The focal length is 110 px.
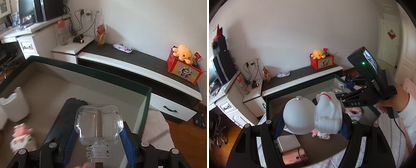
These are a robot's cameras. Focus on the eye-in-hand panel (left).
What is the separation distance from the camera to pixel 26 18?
1.141 meters

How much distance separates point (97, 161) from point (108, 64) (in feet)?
2.620

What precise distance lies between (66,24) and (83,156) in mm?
1243

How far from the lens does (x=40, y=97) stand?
198 mm

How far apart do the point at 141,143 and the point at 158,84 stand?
867mm

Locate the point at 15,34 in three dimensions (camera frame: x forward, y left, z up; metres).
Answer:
(0.730, 0.861, 0.542)

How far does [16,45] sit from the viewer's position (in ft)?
4.291

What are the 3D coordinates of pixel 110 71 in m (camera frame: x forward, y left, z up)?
(0.904, -0.059, 0.103)

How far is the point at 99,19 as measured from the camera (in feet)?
3.182

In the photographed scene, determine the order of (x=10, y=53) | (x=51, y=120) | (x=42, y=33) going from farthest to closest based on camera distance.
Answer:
(x=10, y=53), (x=42, y=33), (x=51, y=120)

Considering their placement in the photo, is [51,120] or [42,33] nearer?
[51,120]

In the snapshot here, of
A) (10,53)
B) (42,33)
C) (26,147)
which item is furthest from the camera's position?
(10,53)

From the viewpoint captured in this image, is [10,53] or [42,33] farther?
[10,53]

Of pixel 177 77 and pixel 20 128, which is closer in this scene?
pixel 20 128

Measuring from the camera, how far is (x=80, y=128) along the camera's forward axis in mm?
97

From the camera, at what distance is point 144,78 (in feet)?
2.671

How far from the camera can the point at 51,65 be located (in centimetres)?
21.6

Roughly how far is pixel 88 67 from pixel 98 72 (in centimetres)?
2.0

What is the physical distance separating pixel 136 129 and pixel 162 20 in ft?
3.324

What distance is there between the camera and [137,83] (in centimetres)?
16.4

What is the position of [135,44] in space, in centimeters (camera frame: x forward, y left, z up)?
(101.9, -32.6, 40.7)

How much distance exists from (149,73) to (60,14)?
3.445 feet

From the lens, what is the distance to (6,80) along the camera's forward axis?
17.2cm
